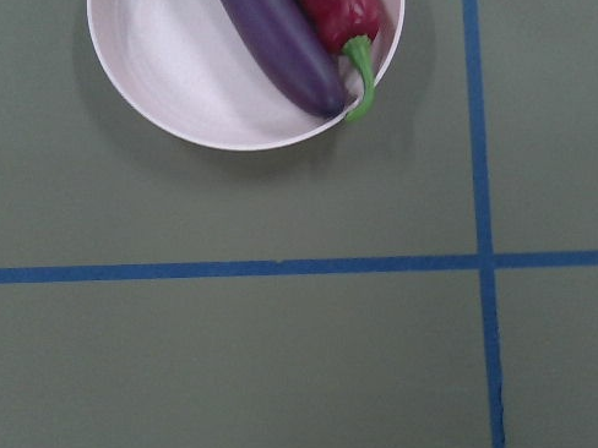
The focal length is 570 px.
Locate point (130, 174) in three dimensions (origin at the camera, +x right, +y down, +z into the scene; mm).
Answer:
(-110, -32, 369)

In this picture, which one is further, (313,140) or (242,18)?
(313,140)

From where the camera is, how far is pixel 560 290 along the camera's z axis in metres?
0.359

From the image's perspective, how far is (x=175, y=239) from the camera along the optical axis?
365 millimetres

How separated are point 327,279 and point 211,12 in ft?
0.619

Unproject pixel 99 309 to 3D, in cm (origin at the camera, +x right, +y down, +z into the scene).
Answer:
(-12.8, 5.5, 36.1)

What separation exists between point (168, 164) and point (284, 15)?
11.8 centimetres

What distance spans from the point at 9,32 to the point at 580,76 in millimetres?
375

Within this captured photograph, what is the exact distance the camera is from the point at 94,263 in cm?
36.4

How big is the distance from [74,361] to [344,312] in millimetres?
176

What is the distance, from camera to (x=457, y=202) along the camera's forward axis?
36.5 centimetres

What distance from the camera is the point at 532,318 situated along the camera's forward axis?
1.173 feet

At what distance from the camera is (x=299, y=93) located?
343mm

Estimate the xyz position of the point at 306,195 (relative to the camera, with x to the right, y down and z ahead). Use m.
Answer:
(0.005, -0.018, 0.366)

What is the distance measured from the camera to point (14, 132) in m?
0.372

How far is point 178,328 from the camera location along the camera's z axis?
1.180 feet

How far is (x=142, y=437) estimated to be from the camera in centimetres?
35.4

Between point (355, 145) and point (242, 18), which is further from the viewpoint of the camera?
point (355, 145)

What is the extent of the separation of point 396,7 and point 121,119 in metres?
0.186

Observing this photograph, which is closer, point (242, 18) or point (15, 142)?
point (242, 18)
